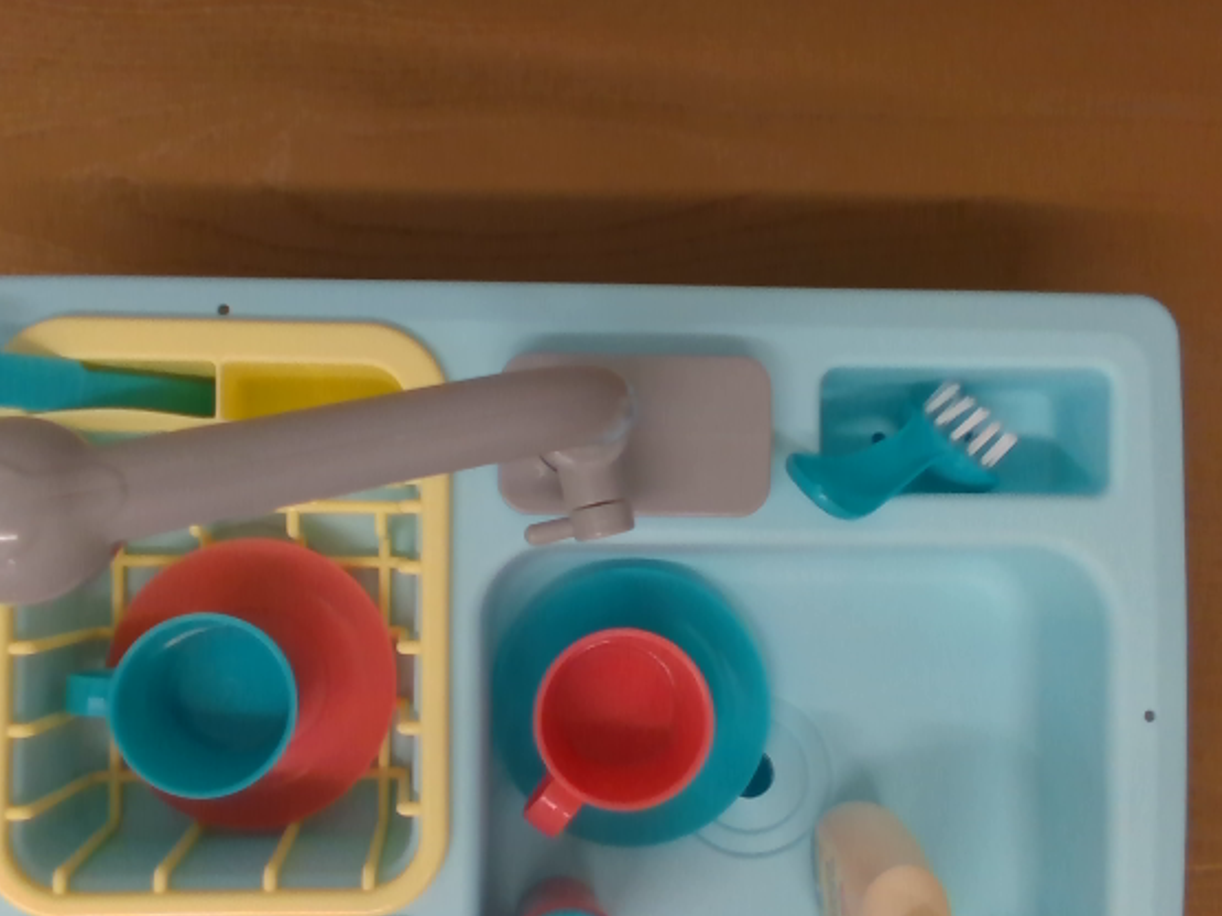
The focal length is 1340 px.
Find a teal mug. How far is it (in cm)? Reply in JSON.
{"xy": [203, 705], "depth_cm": 46.4}
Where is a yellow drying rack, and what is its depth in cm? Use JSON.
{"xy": [45, 848], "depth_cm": 41.7}
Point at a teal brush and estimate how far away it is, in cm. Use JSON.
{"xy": [906, 456], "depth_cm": 42.9}
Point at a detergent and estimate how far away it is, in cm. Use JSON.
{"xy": [881, 875], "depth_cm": 41.2}
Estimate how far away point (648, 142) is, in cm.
52.3
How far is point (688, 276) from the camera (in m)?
0.524
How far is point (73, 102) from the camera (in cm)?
52.2
